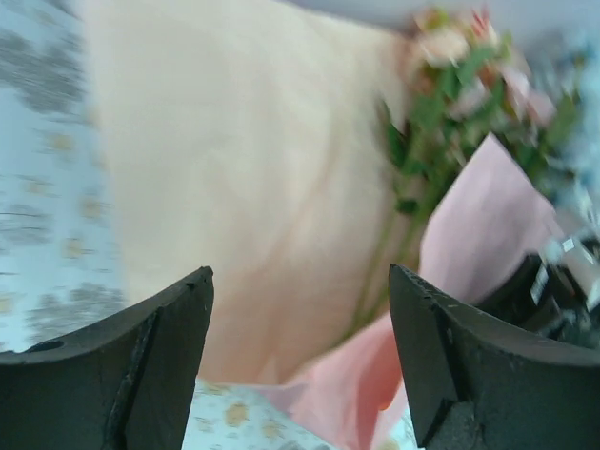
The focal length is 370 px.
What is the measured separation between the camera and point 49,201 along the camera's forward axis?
300mm

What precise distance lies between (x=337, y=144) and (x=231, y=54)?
139mm

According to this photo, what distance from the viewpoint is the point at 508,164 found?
0.325m

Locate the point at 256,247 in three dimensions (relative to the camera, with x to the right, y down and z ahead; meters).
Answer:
(-0.042, 0.022, 0.360)

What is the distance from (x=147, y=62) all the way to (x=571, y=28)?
48.8 cm

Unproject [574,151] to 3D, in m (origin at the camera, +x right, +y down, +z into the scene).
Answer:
(0.315, -0.084, 0.421)

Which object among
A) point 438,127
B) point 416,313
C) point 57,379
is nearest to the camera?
point 57,379

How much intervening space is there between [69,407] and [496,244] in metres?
0.385

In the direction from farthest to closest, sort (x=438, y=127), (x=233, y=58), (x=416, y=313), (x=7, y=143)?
1. (x=438, y=127)
2. (x=233, y=58)
3. (x=7, y=143)
4. (x=416, y=313)

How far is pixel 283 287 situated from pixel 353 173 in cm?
14.5

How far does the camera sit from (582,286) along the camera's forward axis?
29.7 centimetres

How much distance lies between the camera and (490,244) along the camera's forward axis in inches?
14.36

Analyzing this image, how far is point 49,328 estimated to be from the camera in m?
0.293

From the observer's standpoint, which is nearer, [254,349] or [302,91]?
[254,349]

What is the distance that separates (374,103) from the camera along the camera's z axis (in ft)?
1.391

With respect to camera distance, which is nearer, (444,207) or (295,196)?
(444,207)

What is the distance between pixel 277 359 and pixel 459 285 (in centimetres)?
19.5

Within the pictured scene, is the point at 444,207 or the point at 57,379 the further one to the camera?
the point at 444,207

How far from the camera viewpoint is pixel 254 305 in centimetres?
35.5

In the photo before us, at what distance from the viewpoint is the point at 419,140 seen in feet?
1.324

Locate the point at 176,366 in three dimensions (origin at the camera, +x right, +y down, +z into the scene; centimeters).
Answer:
(-3.5, 4.1, 10.7)

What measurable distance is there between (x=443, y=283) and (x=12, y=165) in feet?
1.269

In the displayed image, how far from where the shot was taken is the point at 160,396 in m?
0.095
